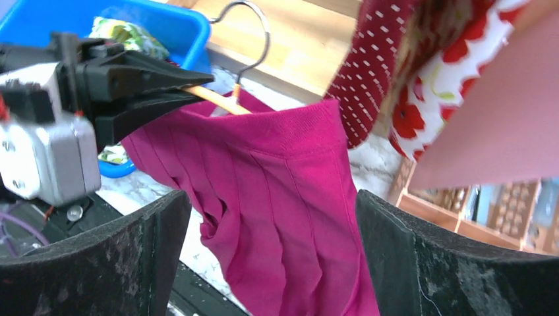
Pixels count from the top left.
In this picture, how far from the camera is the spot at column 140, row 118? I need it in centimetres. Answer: I'd estimate 21.4 centimetres.
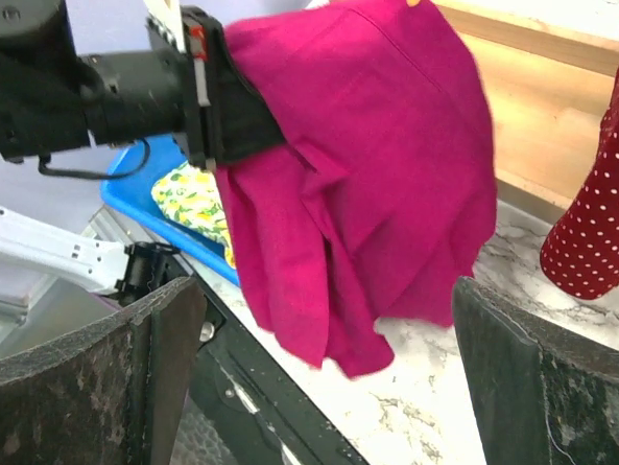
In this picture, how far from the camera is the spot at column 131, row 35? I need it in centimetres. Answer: I'd estimate 74.5 centimetres.
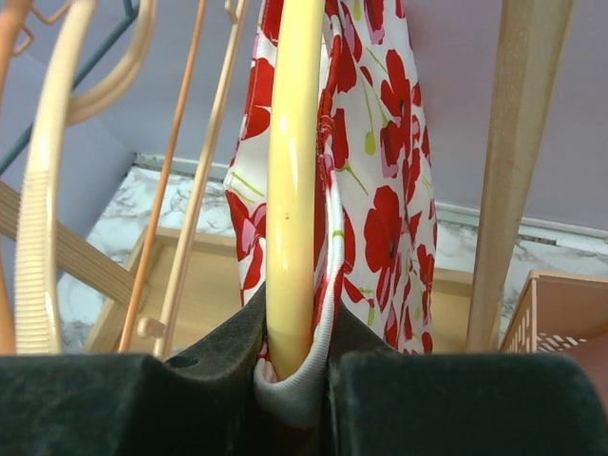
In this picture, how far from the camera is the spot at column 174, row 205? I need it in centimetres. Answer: I'd estimate 79.4 centimetres.
